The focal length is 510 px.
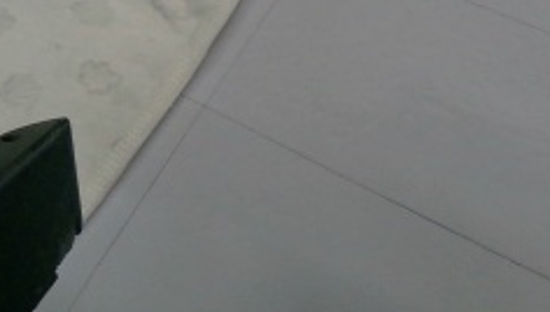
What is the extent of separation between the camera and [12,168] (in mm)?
72

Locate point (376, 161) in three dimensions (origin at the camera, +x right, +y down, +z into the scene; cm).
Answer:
(3.6, 0.2, 18.2)

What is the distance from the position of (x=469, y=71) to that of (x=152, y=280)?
0.455 ft

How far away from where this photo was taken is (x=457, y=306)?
165 millimetres

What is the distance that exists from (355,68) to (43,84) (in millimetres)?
121

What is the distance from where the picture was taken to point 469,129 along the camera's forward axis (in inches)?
7.29

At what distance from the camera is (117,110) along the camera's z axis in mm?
189

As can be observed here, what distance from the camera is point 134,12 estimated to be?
0.204 meters

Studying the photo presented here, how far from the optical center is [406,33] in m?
0.200

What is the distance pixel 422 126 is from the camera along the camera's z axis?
18.6 centimetres

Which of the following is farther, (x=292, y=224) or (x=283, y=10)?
(x=283, y=10)

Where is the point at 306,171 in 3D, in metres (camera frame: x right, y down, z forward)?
(0.011, 0.005, 0.182)

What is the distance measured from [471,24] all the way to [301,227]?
10.7 centimetres

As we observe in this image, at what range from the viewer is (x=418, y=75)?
0.635ft

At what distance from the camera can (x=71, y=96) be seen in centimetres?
19.2

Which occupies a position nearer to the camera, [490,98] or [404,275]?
[404,275]

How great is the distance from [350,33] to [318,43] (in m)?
0.014

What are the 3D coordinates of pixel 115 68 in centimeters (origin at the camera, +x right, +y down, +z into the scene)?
(-6.2, -3.4, 19.5)

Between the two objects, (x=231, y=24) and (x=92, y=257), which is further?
(x=231, y=24)

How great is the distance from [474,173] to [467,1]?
7.5 cm

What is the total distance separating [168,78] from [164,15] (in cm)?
3.0
